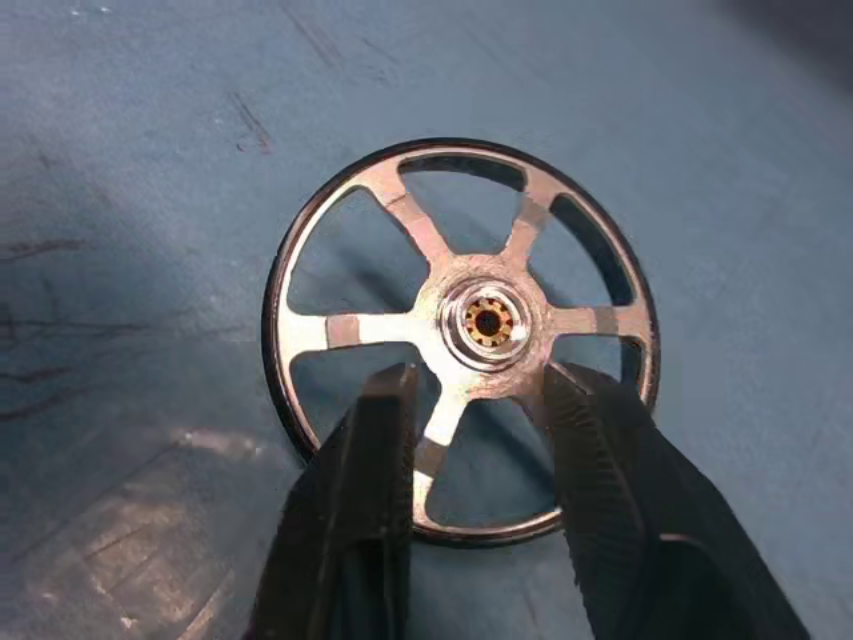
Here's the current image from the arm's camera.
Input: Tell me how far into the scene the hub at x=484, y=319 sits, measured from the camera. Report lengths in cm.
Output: ~10.3 centimeters
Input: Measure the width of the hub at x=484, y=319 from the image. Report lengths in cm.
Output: ~1.8 centimeters
